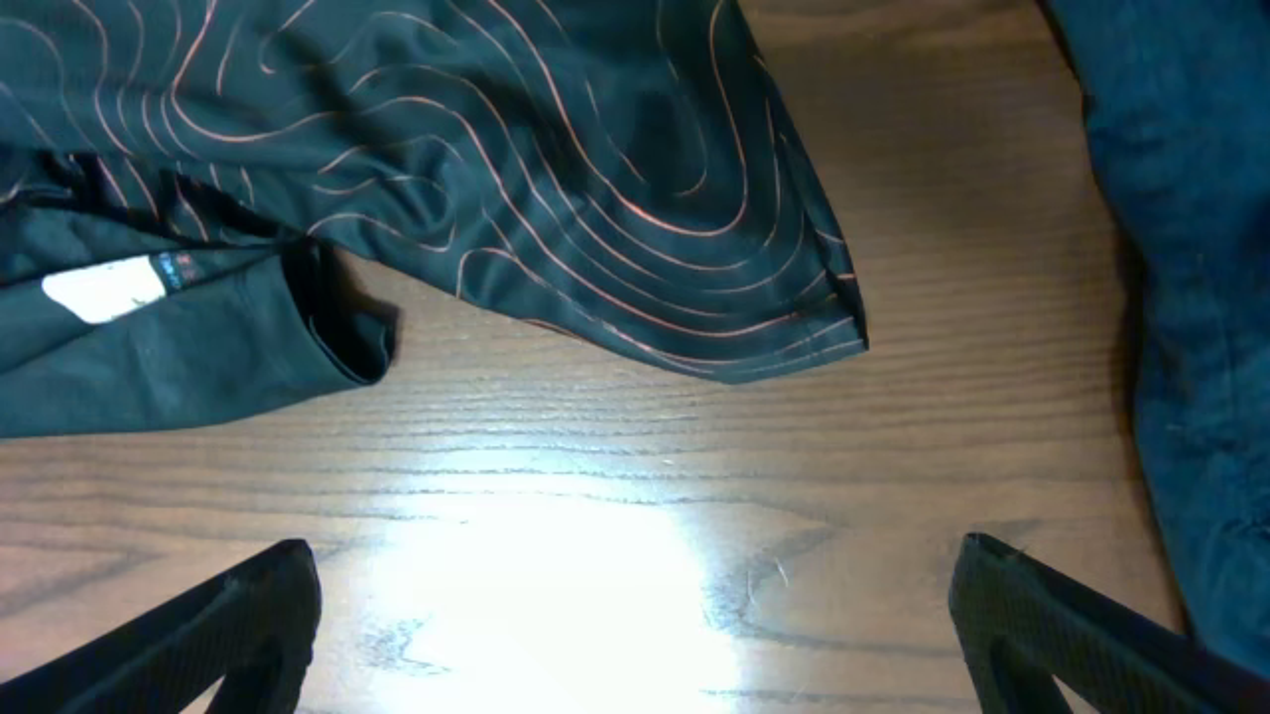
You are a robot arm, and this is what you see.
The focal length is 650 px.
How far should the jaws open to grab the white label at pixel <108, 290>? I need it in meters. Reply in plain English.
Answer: The estimated width of the white label at pixel <108, 290> is 0.022m.
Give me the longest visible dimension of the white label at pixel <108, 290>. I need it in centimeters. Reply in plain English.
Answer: From one end to the other, the white label at pixel <108, 290> is roughly 4.3cm.
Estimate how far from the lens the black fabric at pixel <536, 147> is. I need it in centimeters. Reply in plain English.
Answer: Along the camera's viewing axis, the black fabric at pixel <536, 147> is 23.8cm out.
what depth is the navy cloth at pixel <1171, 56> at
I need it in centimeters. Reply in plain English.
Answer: From the viewpoint of this photo, the navy cloth at pixel <1171, 56> is 20.9cm away.
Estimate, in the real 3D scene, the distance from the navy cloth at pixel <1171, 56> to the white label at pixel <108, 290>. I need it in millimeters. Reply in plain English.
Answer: A straight line from the navy cloth at pixel <1171, 56> to the white label at pixel <108, 290> would be 393mm long.
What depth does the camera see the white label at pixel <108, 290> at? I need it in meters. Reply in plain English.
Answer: The white label at pixel <108, 290> lies at roughly 0.252m from the camera.
